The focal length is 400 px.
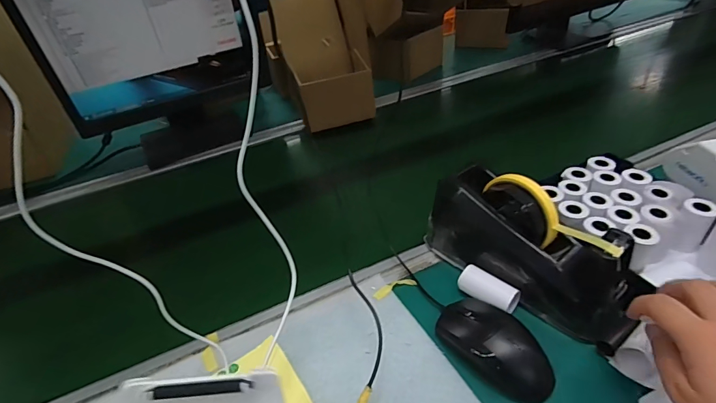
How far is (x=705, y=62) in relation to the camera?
3.345 feet

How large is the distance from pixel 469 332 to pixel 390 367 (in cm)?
8.5

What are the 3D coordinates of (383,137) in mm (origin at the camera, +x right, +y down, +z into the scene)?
(49, -125, 768)

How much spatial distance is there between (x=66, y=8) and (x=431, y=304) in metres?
0.673

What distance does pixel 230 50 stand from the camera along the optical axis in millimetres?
749

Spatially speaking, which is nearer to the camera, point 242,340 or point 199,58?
point 242,340

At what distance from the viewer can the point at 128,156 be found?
0.782m

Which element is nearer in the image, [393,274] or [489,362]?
[489,362]

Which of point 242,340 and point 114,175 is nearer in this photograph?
point 242,340

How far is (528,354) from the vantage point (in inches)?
14.27

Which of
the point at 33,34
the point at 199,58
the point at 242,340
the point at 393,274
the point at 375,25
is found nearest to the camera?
the point at 242,340

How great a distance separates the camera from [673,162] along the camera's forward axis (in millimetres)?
517

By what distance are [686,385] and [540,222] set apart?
17.1 cm

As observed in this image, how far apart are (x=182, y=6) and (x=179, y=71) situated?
0.378ft

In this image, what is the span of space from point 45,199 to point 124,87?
233 mm

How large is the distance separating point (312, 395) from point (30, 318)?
387 millimetres

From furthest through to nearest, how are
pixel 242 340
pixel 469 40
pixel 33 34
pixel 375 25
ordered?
pixel 469 40 → pixel 375 25 → pixel 33 34 → pixel 242 340

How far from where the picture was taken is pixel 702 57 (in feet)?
3.365

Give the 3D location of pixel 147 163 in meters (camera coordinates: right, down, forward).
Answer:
(-0.394, -0.071, 0.739)

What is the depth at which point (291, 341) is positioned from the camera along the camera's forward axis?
41.3 cm

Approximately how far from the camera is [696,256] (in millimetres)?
436

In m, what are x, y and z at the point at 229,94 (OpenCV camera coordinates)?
(-0.260, -0.218, 0.803)

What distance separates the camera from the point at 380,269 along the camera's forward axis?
0.480 meters
